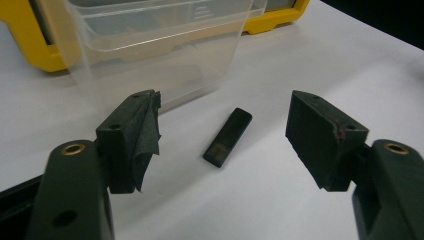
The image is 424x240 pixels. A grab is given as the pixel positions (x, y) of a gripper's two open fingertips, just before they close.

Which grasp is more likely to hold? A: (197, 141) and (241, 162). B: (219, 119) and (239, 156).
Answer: A

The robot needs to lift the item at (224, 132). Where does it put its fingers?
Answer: [[209, 125], [249, 148]]

